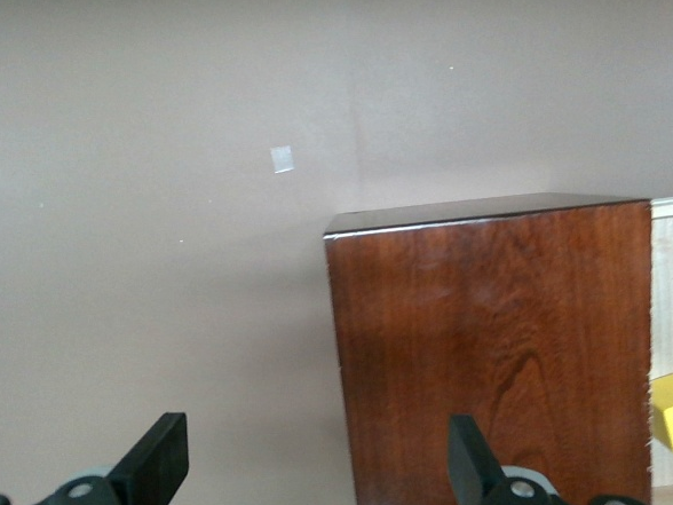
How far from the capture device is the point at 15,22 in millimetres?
540

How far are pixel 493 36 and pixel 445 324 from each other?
0.364 metres

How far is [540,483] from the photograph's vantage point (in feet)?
0.338

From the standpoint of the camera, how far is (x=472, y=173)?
21.30 inches

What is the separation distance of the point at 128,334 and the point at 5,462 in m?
0.268

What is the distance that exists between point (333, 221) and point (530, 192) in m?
0.249

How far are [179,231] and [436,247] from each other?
0.357m

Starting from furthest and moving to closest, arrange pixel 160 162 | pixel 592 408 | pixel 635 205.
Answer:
pixel 160 162
pixel 592 408
pixel 635 205

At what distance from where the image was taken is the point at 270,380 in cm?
59.3

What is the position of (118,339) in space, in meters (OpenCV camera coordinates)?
(-0.291, 0.116, 0.595)

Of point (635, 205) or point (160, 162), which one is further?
point (160, 162)

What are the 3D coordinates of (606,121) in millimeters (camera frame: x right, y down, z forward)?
(325, -157, 524)

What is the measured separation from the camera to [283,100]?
539 mm

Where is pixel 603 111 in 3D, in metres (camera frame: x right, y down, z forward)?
(0.321, -0.169, 0.523)

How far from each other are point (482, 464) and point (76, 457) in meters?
0.690

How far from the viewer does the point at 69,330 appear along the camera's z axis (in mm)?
596

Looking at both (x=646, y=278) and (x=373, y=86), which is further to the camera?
(x=373, y=86)

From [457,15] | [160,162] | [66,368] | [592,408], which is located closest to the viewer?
[592,408]

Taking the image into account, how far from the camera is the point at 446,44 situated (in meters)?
0.520

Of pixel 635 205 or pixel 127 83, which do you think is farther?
pixel 127 83

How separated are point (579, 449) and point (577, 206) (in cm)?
20.6

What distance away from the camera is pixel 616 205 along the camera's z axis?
1.111 ft

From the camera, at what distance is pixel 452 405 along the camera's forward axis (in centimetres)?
36.7
